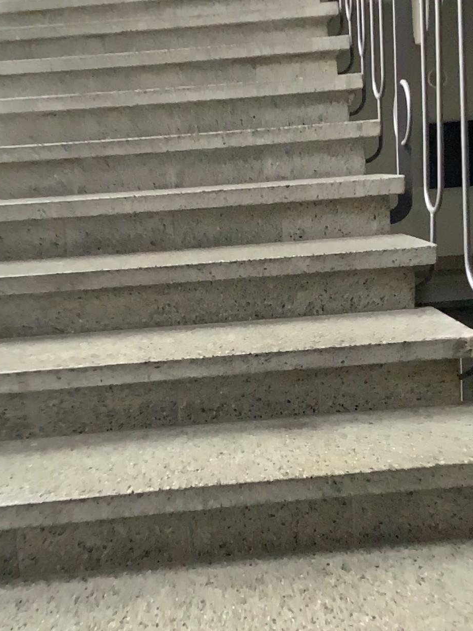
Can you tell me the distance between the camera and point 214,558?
1.50 m

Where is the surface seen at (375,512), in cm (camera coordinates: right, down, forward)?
(25, 36, 151)

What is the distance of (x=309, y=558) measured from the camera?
4.88 feet

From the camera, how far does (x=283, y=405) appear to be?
1767 millimetres

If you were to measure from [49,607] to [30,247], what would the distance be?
1.15 metres

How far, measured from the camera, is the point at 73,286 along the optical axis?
2.00 m

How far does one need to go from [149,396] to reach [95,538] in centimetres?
38

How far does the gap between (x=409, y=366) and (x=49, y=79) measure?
1.90 meters

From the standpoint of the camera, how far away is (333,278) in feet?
6.59

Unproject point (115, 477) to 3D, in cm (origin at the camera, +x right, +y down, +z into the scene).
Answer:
(-22, 30, 151)

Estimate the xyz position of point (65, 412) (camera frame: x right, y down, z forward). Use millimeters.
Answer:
(-367, 208, 1744)

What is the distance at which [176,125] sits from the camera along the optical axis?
2705 mm

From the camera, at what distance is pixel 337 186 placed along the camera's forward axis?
2.29m

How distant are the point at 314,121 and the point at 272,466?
150cm

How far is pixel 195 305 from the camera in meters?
2.02

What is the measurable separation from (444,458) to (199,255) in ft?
2.63

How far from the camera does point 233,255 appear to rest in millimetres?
1987

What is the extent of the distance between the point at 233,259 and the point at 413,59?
736 millimetres
